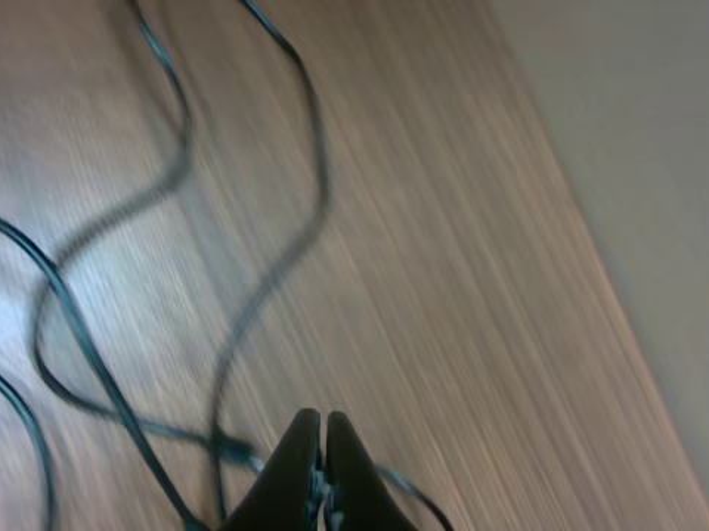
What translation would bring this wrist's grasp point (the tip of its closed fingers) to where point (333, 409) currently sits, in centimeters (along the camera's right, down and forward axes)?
(-0.4, 3.3, 12.8)

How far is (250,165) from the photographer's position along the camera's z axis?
0.237 meters

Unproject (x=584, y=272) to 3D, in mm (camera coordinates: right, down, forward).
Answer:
(159, 5, 340)

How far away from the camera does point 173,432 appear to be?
0.187 m

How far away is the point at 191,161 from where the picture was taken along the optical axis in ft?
0.730

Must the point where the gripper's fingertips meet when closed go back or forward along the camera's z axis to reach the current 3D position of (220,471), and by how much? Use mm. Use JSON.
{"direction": "forward", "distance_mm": 97}

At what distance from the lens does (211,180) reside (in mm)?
225

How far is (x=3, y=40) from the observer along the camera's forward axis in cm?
19.6

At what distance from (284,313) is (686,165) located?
0.254m

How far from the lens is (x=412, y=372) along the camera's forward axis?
0.250 metres

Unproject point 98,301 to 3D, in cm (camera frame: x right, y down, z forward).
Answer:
(-10.3, 1.5, 18.7)

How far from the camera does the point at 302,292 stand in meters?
0.232

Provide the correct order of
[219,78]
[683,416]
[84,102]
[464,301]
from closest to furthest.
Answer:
[84,102] → [219,78] → [464,301] → [683,416]

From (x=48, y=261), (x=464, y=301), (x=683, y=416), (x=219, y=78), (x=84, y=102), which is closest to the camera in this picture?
(x=48, y=261)

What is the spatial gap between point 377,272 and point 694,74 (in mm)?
213

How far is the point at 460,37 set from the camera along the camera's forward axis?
0.348 meters

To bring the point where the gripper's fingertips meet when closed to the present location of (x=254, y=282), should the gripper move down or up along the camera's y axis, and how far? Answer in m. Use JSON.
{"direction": "up", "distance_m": 0.026}

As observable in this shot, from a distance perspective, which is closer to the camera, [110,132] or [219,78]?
[110,132]

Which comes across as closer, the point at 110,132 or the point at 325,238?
the point at 110,132

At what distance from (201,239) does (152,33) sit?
0.109 m

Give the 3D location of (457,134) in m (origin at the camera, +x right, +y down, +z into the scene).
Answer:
(0.067, -0.086, 0.317)

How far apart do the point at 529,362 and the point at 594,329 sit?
0.225 feet

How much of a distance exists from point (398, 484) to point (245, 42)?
242 mm

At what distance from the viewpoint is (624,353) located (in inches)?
13.25

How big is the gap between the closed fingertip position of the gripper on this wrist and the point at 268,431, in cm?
12.1

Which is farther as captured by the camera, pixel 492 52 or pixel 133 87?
pixel 492 52

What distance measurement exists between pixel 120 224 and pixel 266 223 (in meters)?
0.066
